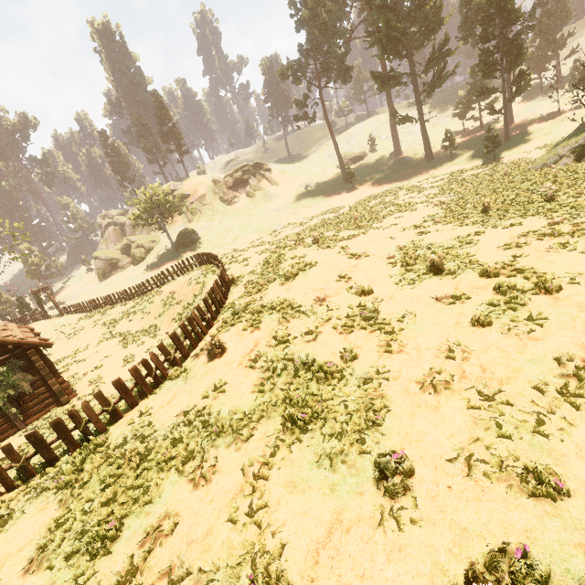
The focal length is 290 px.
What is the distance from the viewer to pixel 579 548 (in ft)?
11.9

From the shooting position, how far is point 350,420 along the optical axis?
21.4ft

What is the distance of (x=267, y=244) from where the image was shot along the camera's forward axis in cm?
2470

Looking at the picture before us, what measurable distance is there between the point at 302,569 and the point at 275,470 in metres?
1.84

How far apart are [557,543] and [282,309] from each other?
353 inches

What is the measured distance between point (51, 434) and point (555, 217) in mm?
23946

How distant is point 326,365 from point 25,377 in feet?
52.2

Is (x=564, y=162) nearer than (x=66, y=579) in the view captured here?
No

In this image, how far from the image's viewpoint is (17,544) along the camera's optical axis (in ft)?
20.9

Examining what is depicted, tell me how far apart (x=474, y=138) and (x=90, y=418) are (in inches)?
2064

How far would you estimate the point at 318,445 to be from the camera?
627cm

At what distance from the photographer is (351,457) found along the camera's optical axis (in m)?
5.76

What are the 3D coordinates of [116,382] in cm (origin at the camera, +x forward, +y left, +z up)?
(962, 579, -296)

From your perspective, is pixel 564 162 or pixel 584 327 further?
pixel 564 162

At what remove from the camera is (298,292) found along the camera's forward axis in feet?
40.3

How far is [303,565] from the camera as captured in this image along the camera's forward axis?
442 cm

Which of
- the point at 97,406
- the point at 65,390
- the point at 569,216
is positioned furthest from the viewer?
the point at 65,390

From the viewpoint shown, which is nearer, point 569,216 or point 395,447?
point 395,447

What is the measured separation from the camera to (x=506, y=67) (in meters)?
32.2

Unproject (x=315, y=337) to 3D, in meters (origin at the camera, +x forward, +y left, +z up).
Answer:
(9.73, -0.78, -1.51)

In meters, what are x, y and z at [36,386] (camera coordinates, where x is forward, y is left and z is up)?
(15.02, 13.17, -4.81)

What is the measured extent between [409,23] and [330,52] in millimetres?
10294

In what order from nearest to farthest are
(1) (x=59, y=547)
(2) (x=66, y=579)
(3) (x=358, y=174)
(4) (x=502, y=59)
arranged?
(2) (x=66, y=579)
(1) (x=59, y=547)
(4) (x=502, y=59)
(3) (x=358, y=174)
